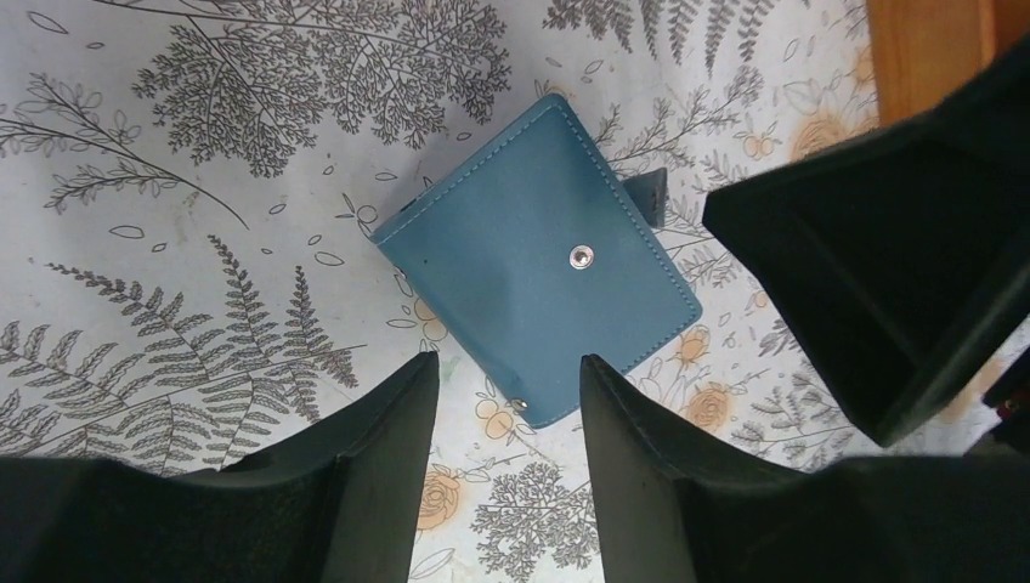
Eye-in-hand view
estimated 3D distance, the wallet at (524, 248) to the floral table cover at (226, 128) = 10.3 centimetres
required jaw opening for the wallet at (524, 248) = 9.2 centimetres
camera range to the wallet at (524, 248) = 18.1 centimetres
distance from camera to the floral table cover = 16.5 centimetres
